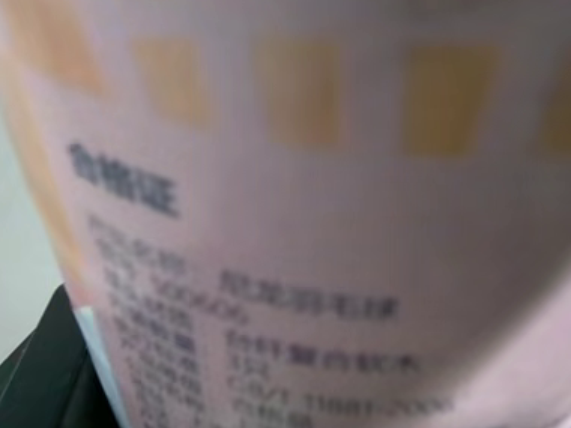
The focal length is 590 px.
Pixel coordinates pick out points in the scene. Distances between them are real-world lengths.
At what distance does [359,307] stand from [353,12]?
2.3 centimetres

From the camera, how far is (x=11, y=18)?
0.154ft

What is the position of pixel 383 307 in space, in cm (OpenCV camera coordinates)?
(0.8, 0.7, 4.7)

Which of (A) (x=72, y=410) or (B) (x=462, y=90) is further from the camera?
(A) (x=72, y=410)

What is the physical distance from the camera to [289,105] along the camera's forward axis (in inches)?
1.61

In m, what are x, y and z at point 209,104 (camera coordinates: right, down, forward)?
(-0.005, -0.008, 0.042)

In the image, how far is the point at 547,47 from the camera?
3.9 centimetres

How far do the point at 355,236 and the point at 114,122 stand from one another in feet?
0.067

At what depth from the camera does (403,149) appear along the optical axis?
41mm

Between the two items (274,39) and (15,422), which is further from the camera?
(15,422)

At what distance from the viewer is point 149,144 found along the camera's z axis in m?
0.045

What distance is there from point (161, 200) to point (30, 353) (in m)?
0.031

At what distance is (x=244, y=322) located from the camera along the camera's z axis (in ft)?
0.165

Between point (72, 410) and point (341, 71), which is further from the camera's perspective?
point (72, 410)

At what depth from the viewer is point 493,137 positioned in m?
0.041

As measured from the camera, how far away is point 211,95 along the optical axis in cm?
4.2

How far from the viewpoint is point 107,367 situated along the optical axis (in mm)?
60

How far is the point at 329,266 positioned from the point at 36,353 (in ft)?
0.124

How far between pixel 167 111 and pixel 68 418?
0.035 meters

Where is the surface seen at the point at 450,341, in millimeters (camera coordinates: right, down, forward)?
(14, 11, 50)
